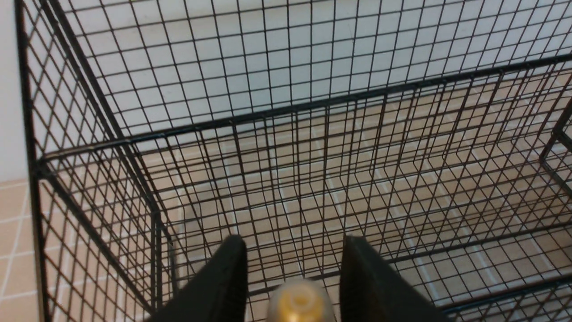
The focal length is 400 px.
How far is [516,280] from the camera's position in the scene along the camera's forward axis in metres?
0.33

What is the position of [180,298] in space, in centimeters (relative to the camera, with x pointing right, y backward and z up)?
(-2.2, -8.2, -2.7)

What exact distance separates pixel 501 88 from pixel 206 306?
0.51m

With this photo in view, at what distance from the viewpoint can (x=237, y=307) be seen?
9.6cm

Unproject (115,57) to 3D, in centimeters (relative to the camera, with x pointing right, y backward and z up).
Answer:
(-15.3, -36.0, 9.6)

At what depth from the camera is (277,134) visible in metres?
0.46

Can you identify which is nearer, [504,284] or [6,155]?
[504,284]

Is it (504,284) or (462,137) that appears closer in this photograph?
(504,284)

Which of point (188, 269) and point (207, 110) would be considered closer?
point (188, 269)

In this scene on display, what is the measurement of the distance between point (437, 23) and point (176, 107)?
11.61 inches

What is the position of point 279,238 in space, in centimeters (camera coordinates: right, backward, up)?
(-0.7, -36.5, -6.6)

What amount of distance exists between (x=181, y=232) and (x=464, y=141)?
0.32m

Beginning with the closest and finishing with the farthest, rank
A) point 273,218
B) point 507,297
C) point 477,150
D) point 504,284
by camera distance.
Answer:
point 507,297, point 504,284, point 273,218, point 477,150

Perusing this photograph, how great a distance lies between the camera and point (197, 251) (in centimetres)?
36.3

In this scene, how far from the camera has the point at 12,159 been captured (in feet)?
1.35

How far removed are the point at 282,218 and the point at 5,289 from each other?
0.804ft

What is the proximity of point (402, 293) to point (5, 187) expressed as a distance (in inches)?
18.43

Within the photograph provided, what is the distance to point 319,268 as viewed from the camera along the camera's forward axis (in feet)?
1.11

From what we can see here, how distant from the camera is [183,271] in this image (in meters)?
0.35

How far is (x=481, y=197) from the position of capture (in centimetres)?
39.1

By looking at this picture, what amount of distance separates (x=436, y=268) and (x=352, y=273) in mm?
264

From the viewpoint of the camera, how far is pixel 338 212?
0.38m

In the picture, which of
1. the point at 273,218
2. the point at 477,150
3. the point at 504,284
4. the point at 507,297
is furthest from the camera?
the point at 477,150
